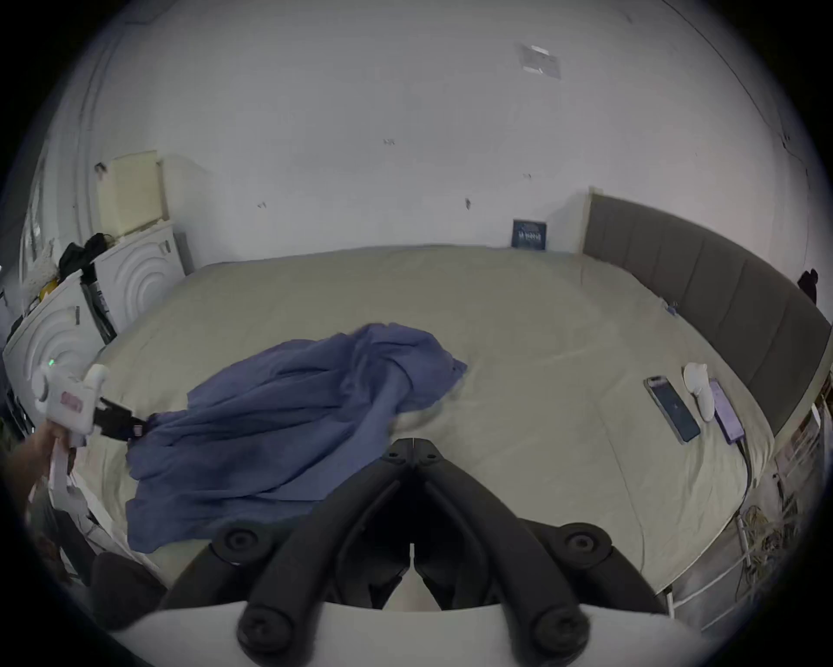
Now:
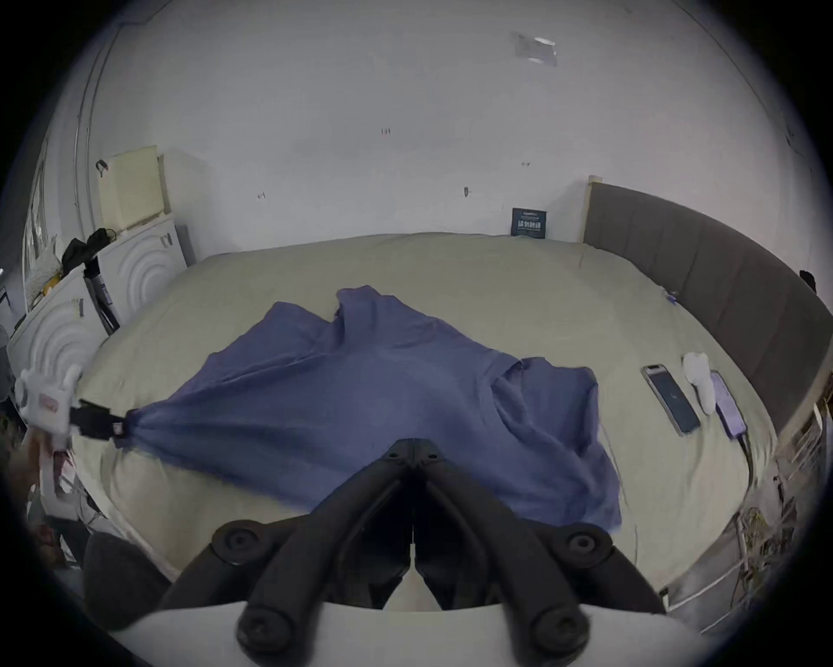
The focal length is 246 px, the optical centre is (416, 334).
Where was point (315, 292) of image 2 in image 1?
[320, 306]
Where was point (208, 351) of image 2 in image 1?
[212, 364]
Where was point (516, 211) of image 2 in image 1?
[516, 223]
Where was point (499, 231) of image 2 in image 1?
[500, 243]
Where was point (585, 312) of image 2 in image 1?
[587, 325]
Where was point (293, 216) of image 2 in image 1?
[295, 226]
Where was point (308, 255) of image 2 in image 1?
[311, 267]
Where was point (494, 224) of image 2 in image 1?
[495, 235]
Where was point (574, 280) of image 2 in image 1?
[576, 293]
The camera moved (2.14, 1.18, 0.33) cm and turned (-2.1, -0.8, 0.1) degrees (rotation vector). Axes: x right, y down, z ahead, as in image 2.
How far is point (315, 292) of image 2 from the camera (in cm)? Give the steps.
In image 1: (320, 306)
Lens distortion: small
With the camera's turn undone = (320, 306) rotated by (2.1, 0.8, -0.1) degrees = (323, 297)
Parallax in x = 323 - 315 = 8 px, too small to triangulate
Estimated depth ≈ 53.6 cm
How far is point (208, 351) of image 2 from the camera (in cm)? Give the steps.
In image 1: (212, 364)
Lens distortion: too large to triangulate
Estimated depth ≈ 36.9 cm
